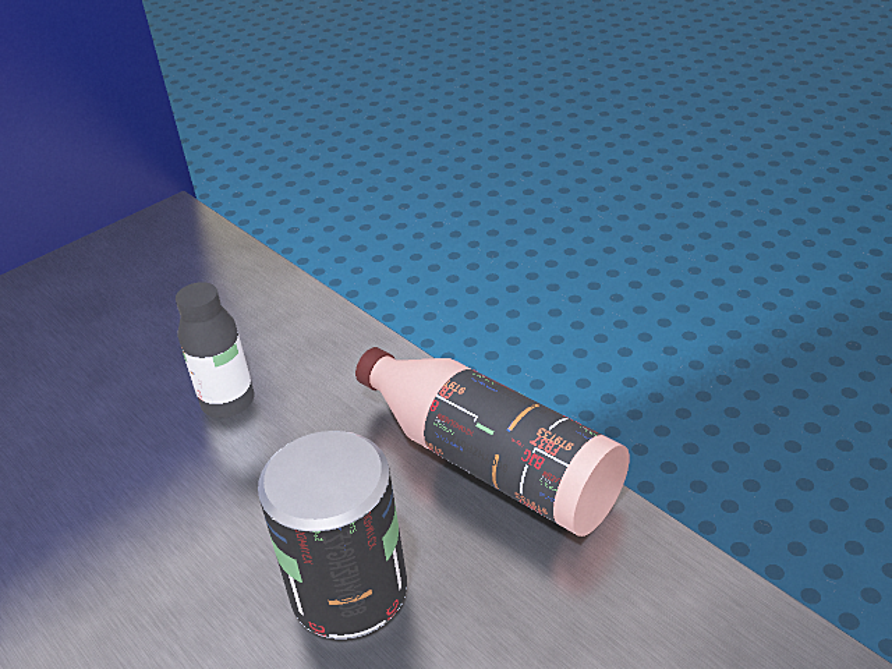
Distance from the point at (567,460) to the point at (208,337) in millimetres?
About 275mm.
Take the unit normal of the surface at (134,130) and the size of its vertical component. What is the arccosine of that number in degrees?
About 90°.
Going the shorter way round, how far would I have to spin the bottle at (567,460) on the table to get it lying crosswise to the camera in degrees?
About 40°.
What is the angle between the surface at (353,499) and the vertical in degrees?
About 88°.
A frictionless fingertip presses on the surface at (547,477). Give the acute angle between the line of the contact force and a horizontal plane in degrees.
About 37°.
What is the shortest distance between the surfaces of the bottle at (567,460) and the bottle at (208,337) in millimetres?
About 87mm.
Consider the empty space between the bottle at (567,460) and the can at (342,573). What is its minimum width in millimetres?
About 70mm.
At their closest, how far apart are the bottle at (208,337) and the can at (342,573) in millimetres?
About 157mm.
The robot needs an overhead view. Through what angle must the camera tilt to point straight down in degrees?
About 50°.
